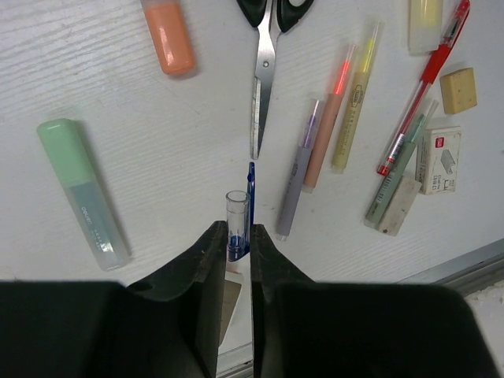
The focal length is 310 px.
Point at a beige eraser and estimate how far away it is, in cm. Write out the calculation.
Pixel: (457, 84)
Edge pixels: (456, 71), (462, 111)
Span in pixels = sqrt((462 - 456)^2 + (111 - 71)^2) = 40 px
Actual span: about 3.3 cm
Depth = focal length * actual span / span in pixels = 310 * 3.3 / 40 = 25.6 cm
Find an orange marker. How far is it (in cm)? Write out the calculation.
Pixel: (163, 13)
Edge pixels: (153, 39), (186, 30)
Span in pixels = sqrt((186 - 153)^2 + (39 - 30)^2) = 34 px
Actual span: about 2.3 cm
Depth = focal length * actual span / span in pixels = 310 * 2.3 / 34 = 21.0 cm
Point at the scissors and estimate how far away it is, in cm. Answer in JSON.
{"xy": [273, 17], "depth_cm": 22.0}
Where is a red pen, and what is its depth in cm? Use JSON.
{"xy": [439, 55], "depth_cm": 24.4}
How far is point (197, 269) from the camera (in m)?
0.088
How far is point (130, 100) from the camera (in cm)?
22.1
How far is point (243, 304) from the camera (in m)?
0.281
